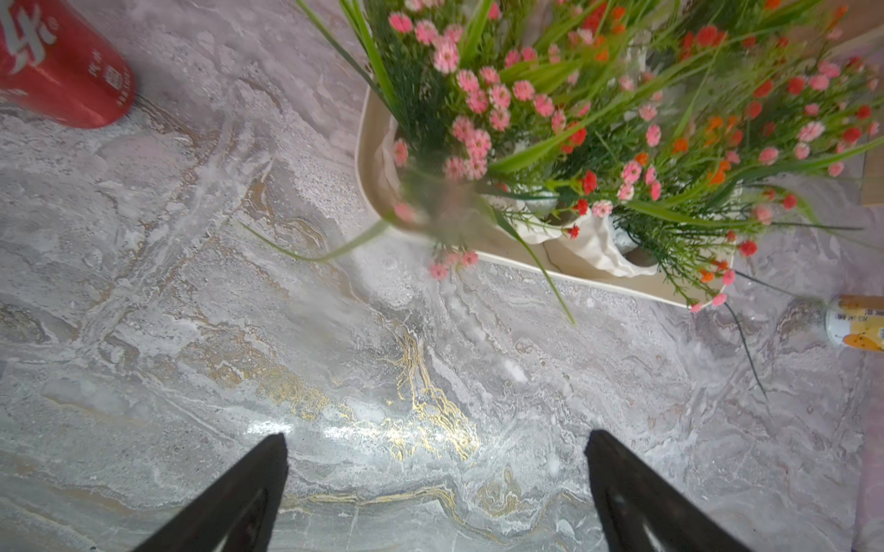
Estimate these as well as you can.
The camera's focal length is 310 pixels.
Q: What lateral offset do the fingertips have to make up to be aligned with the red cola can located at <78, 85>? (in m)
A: 0.22 m to the left
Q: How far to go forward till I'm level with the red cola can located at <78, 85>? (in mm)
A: 154 mm
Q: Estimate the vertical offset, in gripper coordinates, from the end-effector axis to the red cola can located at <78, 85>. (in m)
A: 0.10 m up
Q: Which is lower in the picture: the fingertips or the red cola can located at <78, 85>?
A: the fingertips
